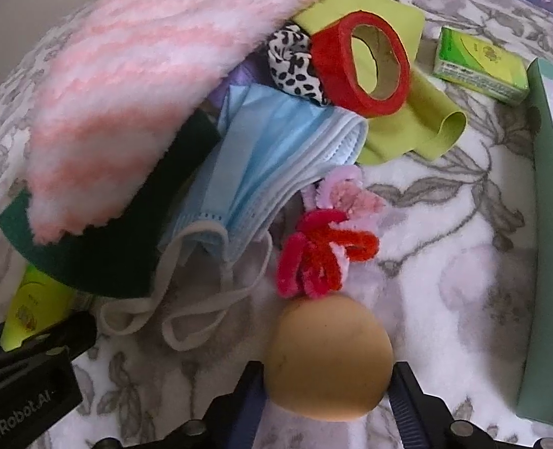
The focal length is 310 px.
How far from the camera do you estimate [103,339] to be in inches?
5.31

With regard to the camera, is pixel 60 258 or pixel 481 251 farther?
pixel 481 251

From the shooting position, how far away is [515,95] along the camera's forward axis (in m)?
0.146

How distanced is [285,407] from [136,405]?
0.076 metres

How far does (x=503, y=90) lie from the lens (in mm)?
150

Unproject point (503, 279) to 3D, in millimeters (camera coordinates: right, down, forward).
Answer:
(105, 22, 115)

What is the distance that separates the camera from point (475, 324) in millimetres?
110

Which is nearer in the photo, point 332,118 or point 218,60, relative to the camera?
point 218,60

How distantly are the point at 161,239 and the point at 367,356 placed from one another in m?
0.092

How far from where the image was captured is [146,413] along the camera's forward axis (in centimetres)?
11.6

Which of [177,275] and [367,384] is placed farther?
[177,275]

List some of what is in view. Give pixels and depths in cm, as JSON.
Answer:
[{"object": "fluffy cloth", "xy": [156, 81], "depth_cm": 9.4}, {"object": "red tape roll", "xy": [364, 64], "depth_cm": 14.4}, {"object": "tan soft ball", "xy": [329, 361], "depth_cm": 9.7}, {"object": "yellow-green cloth", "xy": [399, 132], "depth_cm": 14.3}, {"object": "blue face mask", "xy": [263, 173], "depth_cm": 12.3}, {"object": "spotted scrunchie", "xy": [294, 64], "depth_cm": 12.4}]

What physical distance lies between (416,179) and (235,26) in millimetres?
109

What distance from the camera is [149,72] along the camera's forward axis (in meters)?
0.093

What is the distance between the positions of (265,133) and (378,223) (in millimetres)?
64

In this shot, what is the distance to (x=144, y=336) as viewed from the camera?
0.132 meters

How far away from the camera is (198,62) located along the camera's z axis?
0.098 meters

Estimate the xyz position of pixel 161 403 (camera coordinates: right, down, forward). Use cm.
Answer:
(-5.5, 7.7, 11.7)
